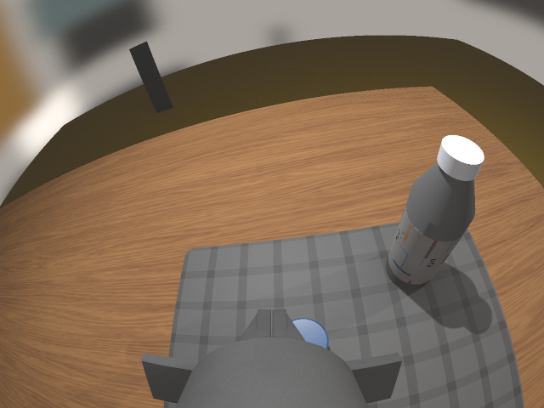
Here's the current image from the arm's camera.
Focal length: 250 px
Please give the horizontal and the vertical move that line up the jaws with the bottle. Answer in cm. Tell me briefly.
10.6 centimetres to the right and 6.3 centimetres up.
How far should I advance the hand so its fingertips are level with the spot at 89,380 (cm)? Tell me briefly.
Around 3.3 centimetres to go.
Estimate the straight-line distance from the gripper tips to the spot at 405,321. Answer in cm. Tell me briefly.
Around 13.7 centimetres, I'd say.
Estimate the straight-line distance from the gripper tips to the spot at 388,193. Answer in cm. Tell me briefly.
22.8 centimetres, roughly.
is the spot at 89,380 more right than the gripper fingers
Answer yes or no.
no
As the gripper's camera sees it, which way, up or down, to aim at the spot at 89,380? Answer in a sentence.
Go down to aim at the spot at 89,380.
